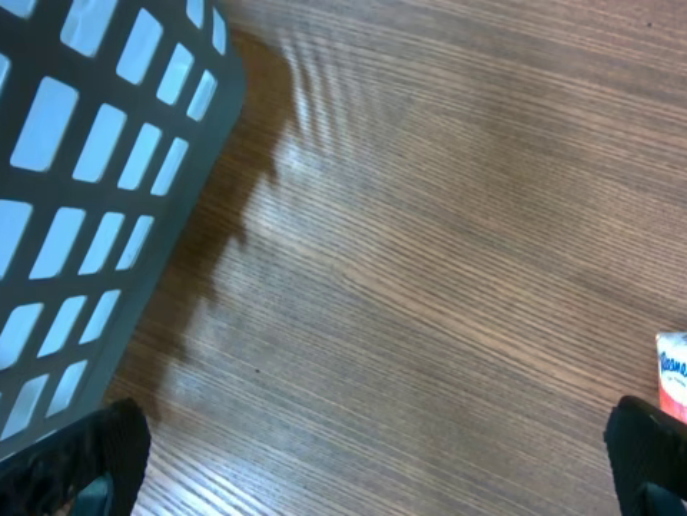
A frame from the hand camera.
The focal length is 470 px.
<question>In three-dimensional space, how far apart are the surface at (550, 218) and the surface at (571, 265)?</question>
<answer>Close to 0.025 metres.</answer>
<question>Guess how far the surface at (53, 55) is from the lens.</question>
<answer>Close to 0.131 metres.</answer>
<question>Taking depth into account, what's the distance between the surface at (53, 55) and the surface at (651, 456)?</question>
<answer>0.168 metres</answer>
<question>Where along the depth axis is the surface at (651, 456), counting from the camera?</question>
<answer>About 0.076 metres.</answer>
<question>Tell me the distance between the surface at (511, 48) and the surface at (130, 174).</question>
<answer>Just about 0.184 metres.</answer>
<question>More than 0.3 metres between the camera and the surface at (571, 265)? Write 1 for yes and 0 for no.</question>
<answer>0</answer>
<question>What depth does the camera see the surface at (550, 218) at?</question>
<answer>It's 0.218 metres away.</answer>
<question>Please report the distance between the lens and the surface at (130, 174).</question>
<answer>It's about 0.184 metres away.</answer>
